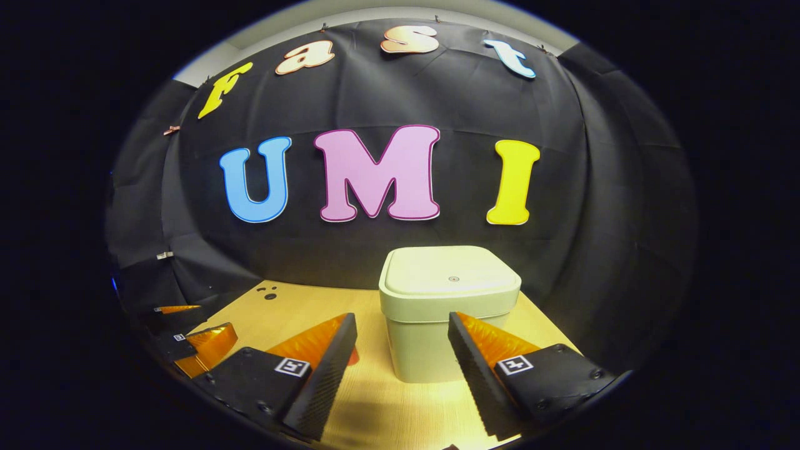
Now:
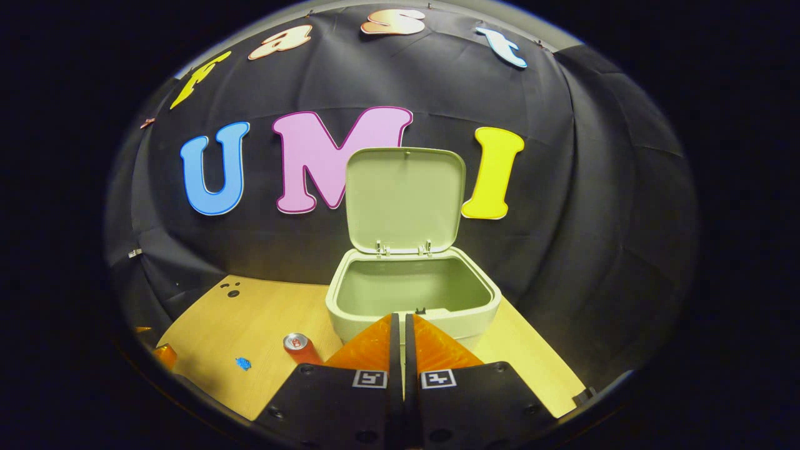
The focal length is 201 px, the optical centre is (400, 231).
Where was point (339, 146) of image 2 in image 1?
[376, 162]
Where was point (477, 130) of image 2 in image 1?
[497, 143]
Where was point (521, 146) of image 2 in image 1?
[537, 155]
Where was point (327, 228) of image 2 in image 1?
[366, 235]
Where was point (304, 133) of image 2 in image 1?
[344, 149]
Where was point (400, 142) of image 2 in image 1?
[430, 157]
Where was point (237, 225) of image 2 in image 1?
[277, 232]
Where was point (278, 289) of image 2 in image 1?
[315, 292]
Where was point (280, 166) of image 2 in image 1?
[323, 179]
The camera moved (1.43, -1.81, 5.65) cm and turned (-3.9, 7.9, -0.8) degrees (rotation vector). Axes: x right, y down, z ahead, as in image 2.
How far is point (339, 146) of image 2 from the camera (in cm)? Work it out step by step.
In image 1: (376, 162)
Lens distortion: too large to triangulate
Depth: about 40.6 cm
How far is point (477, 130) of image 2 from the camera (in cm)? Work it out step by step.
In image 1: (497, 143)
Lens distortion: too large to triangulate
Depth: about 41.3 cm
